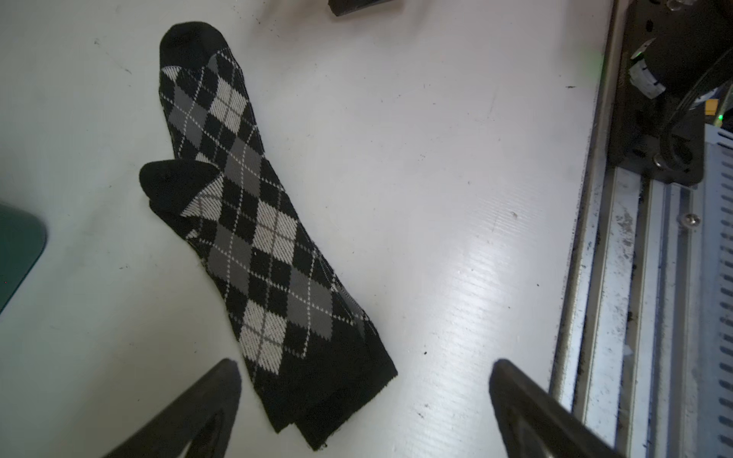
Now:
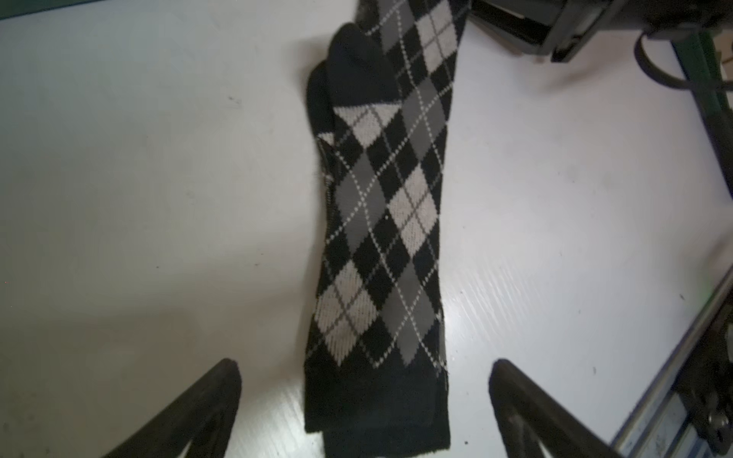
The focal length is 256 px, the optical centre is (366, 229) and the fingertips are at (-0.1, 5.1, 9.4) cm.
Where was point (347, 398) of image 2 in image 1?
[294, 392]
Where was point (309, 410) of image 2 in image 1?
[271, 416]
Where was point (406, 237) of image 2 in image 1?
[279, 254]
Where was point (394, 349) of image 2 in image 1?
[311, 335]
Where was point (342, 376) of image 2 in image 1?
[283, 379]
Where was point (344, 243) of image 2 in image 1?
[237, 292]
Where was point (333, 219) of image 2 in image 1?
[219, 284]
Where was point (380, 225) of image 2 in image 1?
[253, 261]
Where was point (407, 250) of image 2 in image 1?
[285, 262]
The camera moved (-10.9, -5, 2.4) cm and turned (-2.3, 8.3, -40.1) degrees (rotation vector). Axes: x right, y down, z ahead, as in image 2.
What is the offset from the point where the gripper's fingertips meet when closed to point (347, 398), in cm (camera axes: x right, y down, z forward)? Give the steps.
Match in image 1: (294, 392)
Lens distortion: small
With the camera's turn undone = (294, 392) rotated by (2.3, -8.3, 40.1) degrees = (164, 289)
Parallax in x = 164 - 347 = -183 px
Pixels from centre = 164 - 366 = -202 px
Depth = (focal length * move right - pixels from centre * move ahead) / parallax = (256 * (-10.9) - (-202) * 2.4) / (-183) = (-2790.4 - (-484.8)) / (-183) = -2305.6 / (-183) = 12.6 cm
Right of the camera ~ -0.9 cm
Down from the camera ~ 7.8 cm
Offset = (right, down, depth) - fingertips = (-0.9, 7.8, 12.6) - (-0.1, 5.1, 9.4) = (-0.8, 2.7, 3.2) cm
Between the fingers? no
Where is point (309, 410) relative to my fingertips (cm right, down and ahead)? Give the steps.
Match in image 1: (271, 416)
Lens distortion: small
With the camera's turn undone = (271, 416) rotated by (2.3, -8.3, 40.1) degrees = (125, 294)
Parallax in x = 125 - 309 = -184 px
Pixels from centre = 125 - 366 = -241 px
Depth = (focal length * move right - pixels from centre * move ahead) / parallax = (256 * (-10.9) - (-241) * 2.4) / (-184) = (-2790.4 - (-578.4)) / (-184) = -2212 / (-184) = 12.0 cm
Right of the camera ~ -2.7 cm
Down from the camera ~ 7.9 cm
Offset = (right, down, depth) - fingertips = (-2.7, 7.9, 12.0) - (-0.1, 5.1, 9.4) = (-2.6, 2.8, 2.6) cm
Between the fingers? no
